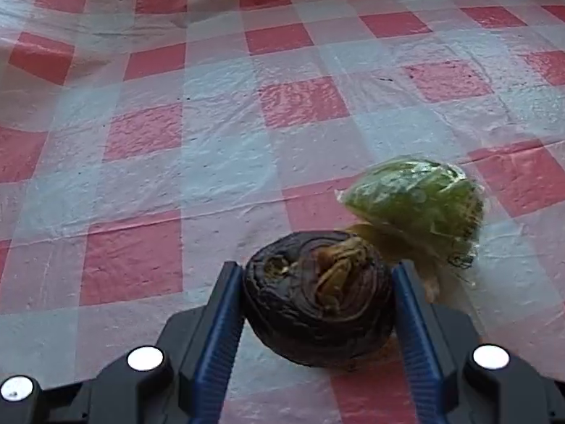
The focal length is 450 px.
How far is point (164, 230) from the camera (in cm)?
22.7
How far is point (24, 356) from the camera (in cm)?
16.7
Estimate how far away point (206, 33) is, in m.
0.416
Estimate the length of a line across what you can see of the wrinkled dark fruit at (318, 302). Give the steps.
Physical size ≈ 3.6 cm
Opposite edges: (318, 231), (318, 366)
Size in the image = 366 − 231 = 135 px
